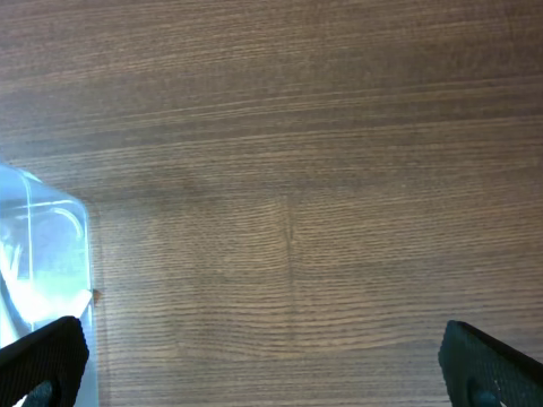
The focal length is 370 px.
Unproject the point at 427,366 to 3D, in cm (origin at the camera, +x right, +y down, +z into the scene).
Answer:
(9.4, 9.8, 22.2)

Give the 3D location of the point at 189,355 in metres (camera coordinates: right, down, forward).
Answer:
(-0.052, 0.096, 0.230)

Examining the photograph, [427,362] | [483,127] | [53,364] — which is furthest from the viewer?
[483,127]

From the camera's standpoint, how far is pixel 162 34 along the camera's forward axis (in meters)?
0.273

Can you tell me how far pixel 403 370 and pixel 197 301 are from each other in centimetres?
13.4

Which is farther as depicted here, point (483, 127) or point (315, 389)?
point (483, 127)

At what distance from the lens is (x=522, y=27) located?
25.9 centimetres

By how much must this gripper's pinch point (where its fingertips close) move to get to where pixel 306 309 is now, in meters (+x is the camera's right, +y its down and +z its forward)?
(0.024, 0.032, 0.137)

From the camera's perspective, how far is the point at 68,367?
0.281 ft

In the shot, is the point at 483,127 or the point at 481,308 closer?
the point at 481,308

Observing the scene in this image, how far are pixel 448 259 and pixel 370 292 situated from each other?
0.175 ft

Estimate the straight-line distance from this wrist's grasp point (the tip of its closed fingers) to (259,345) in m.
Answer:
0.145

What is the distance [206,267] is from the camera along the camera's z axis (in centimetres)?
24.0

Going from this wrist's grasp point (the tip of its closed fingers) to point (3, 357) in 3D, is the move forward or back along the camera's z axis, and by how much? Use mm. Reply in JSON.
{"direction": "back", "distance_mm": 27}

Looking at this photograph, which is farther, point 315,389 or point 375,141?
point 375,141

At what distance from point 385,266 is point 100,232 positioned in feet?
0.626

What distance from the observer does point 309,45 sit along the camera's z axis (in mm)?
265

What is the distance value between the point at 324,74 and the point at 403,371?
0.201 metres

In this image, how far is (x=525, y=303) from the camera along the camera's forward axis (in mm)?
226

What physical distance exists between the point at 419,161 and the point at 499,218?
2.42 inches

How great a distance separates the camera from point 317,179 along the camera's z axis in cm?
24.7

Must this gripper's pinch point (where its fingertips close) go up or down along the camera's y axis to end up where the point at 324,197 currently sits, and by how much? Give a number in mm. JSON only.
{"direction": "up", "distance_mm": 39}

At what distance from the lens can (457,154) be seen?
245mm

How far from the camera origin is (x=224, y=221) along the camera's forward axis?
0.803 feet

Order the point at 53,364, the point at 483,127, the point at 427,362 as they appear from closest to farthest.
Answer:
the point at 53,364 → the point at 427,362 → the point at 483,127

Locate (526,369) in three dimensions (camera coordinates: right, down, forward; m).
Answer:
(0.047, 0.031, 0.068)

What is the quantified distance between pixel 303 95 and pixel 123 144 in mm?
132
